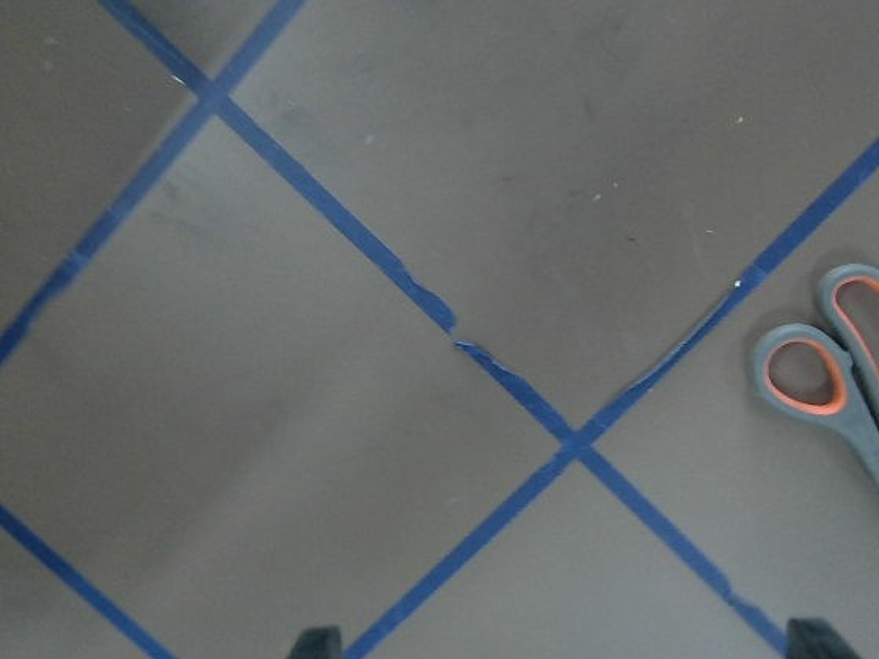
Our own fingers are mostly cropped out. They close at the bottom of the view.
<question>On which side, left or right, of the fingers is the scissors?</question>
<answer>Right.</answer>
<question>How far forward of the tool tip is the scissors, along the tool axis? A rough figure will do. Say it as you would aloud.</question>
<answer>Nineteen centimetres.</answer>
<question>The scissors relative to the end effector axis, up/down, as seen from the wrist camera? A rough figure will do. Say it as you would aloud.</question>
<answer>Up: two centimetres.</answer>
